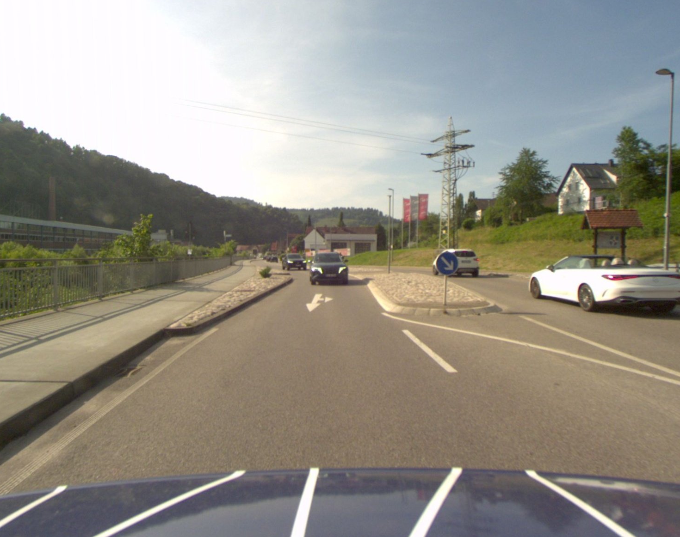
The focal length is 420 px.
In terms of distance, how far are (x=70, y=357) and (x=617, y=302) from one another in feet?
34.1

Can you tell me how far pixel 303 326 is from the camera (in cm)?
980

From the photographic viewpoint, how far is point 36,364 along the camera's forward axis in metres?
5.53

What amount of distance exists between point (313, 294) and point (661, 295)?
36.7 ft

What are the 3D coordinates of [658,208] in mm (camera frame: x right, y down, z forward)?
(30224, -5808, 42278)

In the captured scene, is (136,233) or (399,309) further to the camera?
(136,233)

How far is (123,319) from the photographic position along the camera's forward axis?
9.30 meters

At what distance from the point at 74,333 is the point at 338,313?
6.26 m

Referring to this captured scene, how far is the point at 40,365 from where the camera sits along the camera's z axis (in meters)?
5.49

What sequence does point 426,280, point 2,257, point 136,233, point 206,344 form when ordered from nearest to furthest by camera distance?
point 206,344 < point 136,233 < point 426,280 < point 2,257

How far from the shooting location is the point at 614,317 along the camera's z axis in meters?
9.35

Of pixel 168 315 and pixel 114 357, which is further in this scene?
pixel 168 315

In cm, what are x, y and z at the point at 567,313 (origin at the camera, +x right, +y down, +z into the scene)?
(548, 109, 1067)

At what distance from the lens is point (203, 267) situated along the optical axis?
25.6 m

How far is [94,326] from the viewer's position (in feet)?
27.4

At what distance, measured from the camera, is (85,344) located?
22.4 feet

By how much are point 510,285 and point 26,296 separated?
55.0ft

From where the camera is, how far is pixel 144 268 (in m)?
15.1

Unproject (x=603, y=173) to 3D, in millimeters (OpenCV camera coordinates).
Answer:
(43151, -15669, 72047)

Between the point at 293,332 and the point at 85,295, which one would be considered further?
the point at 85,295

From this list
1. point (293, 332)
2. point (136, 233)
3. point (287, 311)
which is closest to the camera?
point (293, 332)

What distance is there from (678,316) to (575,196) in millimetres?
75921

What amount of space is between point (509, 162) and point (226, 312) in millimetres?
80004
